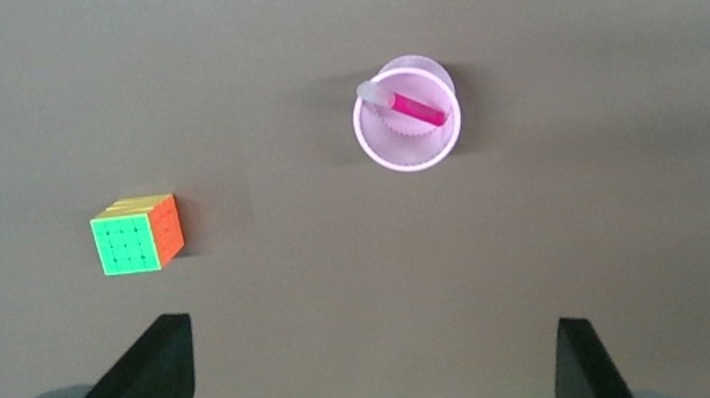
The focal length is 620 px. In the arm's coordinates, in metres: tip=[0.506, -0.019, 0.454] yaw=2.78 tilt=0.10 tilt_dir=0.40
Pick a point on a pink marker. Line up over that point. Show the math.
Pink marker: pixel (368, 90)
Where the gripper would land: (436, 114)
Gap right in the image ≈ -0.052 m
Gap up in the image ≈ 0.034 m
Image right, in the arm's axes = (cos(yaw), sin(yaw)) = (cos(2.78), sin(2.78)) = (-0.935, 0.354)
Image up, in the arm's axes = (-sin(yaw), cos(yaw)) = (-0.354, -0.935)
Move = gap right × image right + gap up × image up = -0.052 × (-0.935, 0.354) + 0.034 × (-0.354, -0.935) = (0.037, -0.050) m
Goal = tip + move = (0.506, -0.019) + (0.037, -0.050) = (0.543, -0.069) m
Length of the move = √(0.037² + (-0.050)²) = 0.062 m
Already lined up (within 0.02 m)? 0.062 ≥ 0.02, so no
